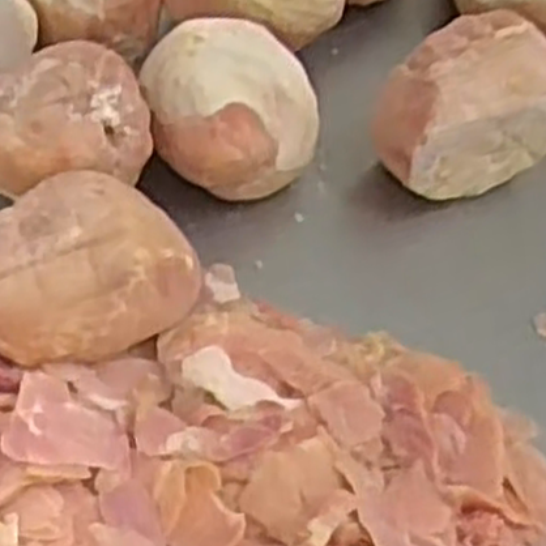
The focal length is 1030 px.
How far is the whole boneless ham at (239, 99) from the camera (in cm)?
75.1
